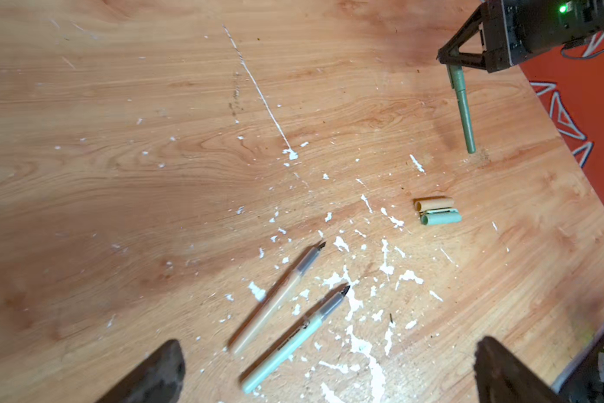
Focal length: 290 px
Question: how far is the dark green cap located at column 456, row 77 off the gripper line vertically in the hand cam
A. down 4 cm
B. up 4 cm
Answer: B. up 4 cm

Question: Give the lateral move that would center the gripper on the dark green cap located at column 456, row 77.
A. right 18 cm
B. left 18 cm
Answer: A. right 18 cm

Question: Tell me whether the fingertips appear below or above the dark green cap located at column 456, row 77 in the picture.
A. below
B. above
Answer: A. below

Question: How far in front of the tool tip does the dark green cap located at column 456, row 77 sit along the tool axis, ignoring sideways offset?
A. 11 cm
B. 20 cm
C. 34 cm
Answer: C. 34 cm

